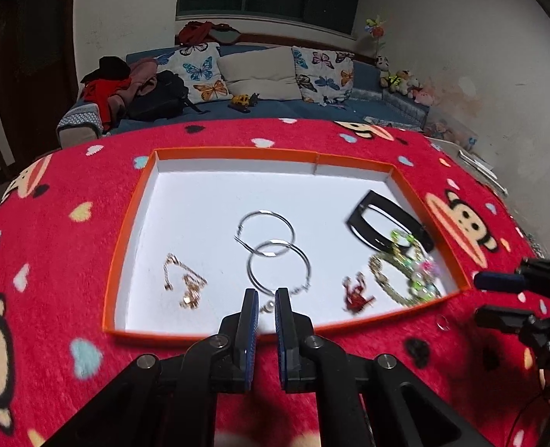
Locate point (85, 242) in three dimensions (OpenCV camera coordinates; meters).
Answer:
(-0.178, 0.016, 0.171)

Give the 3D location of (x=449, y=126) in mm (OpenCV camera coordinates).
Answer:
(1416, -794, 1420)

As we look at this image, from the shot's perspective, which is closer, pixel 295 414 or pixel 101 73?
pixel 295 414

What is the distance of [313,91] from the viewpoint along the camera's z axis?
62.11 inches

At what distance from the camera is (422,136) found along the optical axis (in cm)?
52.4

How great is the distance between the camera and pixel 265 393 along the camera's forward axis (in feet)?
0.396

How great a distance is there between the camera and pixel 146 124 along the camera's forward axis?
1000 millimetres

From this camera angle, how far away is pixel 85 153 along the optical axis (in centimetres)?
27.0

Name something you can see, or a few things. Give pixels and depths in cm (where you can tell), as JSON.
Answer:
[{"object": "red cloth", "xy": [54, 235]}, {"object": "red charm", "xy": [357, 294], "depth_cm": 17.9}, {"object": "orange-rimmed white tray", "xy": [135, 211], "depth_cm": 17.7}, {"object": "gold chain", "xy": [191, 295]}, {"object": "black band", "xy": [386, 216]}, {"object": "blue sofa", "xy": [286, 107], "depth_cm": 139.3}]

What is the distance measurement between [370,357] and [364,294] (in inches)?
2.10

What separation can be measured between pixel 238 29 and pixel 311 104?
3.711ft

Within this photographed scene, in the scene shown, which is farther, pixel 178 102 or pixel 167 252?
pixel 178 102

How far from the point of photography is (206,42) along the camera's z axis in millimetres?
1226

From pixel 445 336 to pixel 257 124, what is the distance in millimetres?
388

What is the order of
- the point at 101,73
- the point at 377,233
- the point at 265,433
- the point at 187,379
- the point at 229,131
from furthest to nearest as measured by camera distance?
the point at 101,73, the point at 229,131, the point at 377,233, the point at 265,433, the point at 187,379

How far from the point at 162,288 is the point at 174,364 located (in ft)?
0.329

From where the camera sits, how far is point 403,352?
149 millimetres

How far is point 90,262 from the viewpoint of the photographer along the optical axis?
15.9cm
